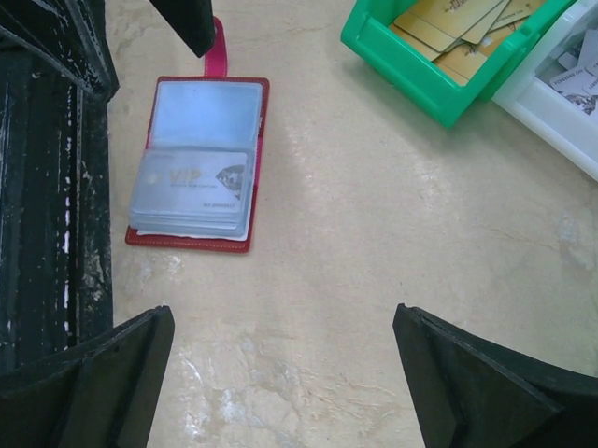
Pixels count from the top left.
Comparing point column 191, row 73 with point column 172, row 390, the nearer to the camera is point column 172, row 390.
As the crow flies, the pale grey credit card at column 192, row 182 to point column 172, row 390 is one hundred sixty millimetres.
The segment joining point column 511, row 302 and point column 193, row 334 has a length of two hundred thirty-seven millimetres.
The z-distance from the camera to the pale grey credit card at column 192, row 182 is three hundred twenty-seven millimetres.
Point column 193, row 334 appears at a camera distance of three hundred six millimetres.
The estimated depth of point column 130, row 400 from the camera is one hundred five millimetres.
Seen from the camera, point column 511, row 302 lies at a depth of two hundred ninety-six millimetres.
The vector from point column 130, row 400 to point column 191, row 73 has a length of three hundred thirty-four millimetres.
